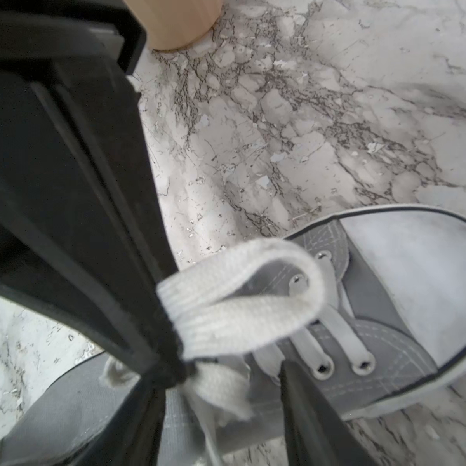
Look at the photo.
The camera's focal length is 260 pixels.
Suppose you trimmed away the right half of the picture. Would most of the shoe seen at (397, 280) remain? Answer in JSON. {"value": "no"}
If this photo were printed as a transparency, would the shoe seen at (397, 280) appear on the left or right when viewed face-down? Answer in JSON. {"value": "left"}
